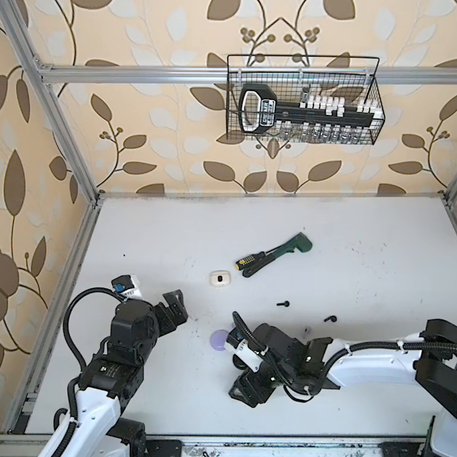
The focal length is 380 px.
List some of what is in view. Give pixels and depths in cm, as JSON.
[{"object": "black socket set holder", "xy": [259, 109], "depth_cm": 84.8}, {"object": "green rivet gun tool", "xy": [248, 264], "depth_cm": 103.2}]
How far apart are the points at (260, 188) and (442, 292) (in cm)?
61.6
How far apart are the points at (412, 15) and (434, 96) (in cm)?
23.3
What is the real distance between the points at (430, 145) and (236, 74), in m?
0.618
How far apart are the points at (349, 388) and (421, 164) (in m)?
0.828
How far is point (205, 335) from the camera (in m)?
0.926
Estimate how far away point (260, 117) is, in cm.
86.4
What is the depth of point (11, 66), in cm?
87.5
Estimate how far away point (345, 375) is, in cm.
58.0
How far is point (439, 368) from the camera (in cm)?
46.2
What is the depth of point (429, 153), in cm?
113.6
